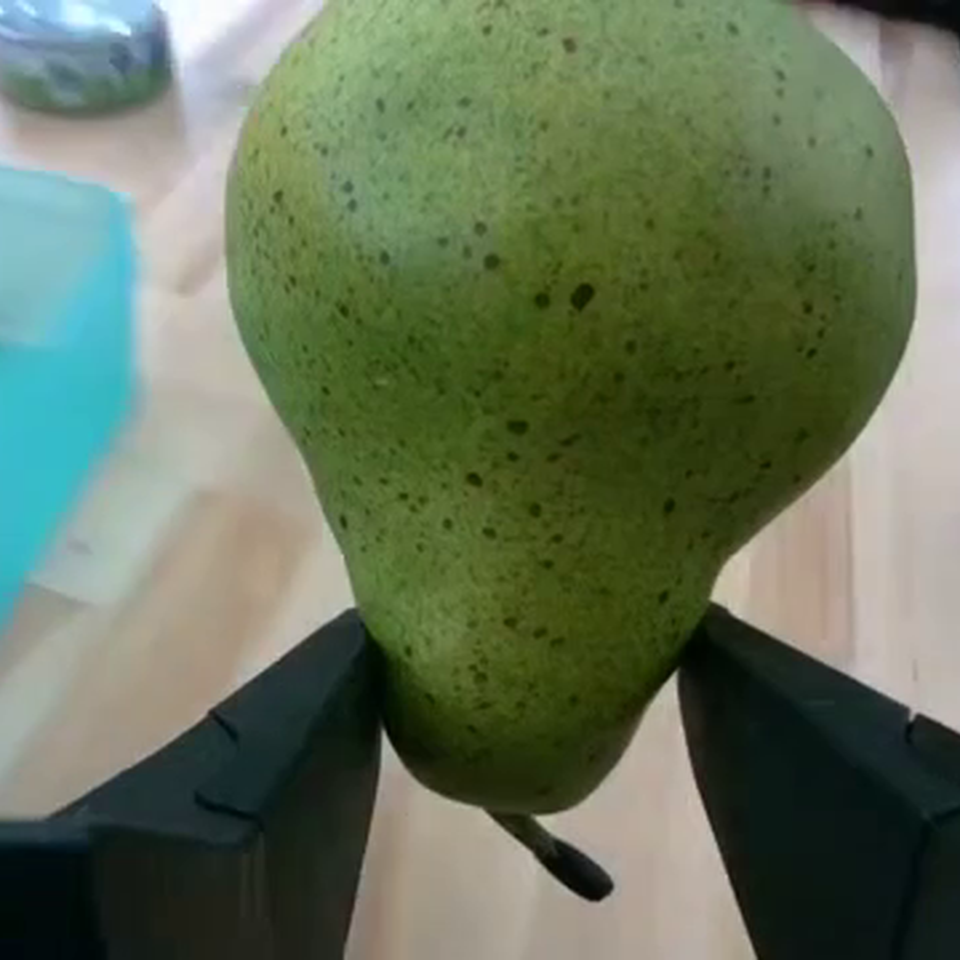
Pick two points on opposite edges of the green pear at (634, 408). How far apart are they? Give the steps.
Actual size: about 5.7 cm
Edges: (276, 408), (873, 408)
Apparent size = 873 - 276 = 597 px
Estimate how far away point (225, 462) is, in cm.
28.1
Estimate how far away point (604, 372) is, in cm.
7.1
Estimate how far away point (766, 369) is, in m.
0.073
